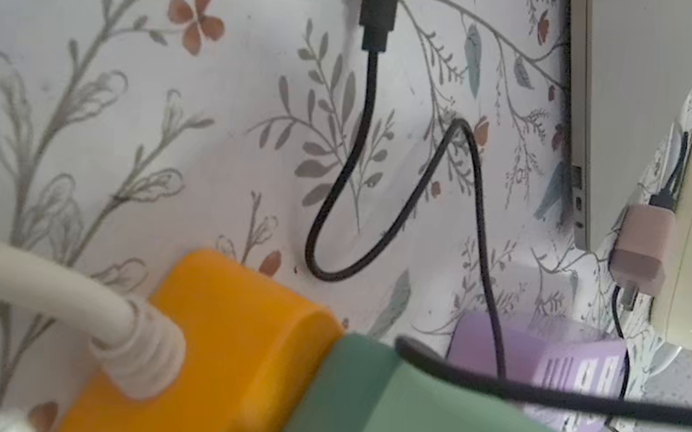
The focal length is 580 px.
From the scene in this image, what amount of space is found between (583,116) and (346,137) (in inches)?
5.46

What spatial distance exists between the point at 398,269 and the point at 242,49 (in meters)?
0.084

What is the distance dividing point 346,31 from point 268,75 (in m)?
0.024

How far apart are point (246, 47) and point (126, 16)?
0.083 feet

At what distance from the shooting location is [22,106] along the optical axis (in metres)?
0.077

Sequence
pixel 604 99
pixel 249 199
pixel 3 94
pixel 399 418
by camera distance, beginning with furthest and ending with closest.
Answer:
1. pixel 604 99
2. pixel 249 199
3. pixel 399 418
4. pixel 3 94

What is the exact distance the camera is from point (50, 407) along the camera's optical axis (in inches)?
3.63

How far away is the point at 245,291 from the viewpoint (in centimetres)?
9.8

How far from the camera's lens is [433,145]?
16.8cm

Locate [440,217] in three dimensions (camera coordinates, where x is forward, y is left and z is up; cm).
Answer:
(18.1, -2.7, 0.0)

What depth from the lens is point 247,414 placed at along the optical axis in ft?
0.291

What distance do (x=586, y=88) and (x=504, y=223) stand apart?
0.060 meters

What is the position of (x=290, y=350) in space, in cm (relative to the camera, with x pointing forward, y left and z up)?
(9.4, 1.0, -2.0)

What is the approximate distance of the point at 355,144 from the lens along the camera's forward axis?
0.137 metres

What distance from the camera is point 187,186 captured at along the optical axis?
103 mm

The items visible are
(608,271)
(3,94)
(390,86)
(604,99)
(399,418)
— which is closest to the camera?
(3,94)

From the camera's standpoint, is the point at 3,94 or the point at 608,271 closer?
the point at 3,94

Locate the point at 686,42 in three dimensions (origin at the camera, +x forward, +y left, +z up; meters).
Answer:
(0.326, -0.176, 0.086)

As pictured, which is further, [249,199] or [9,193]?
[249,199]

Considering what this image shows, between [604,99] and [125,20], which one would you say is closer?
[125,20]

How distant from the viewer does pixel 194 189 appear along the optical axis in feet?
0.343

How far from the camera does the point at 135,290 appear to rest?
0.327 feet

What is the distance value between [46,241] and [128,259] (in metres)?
0.015
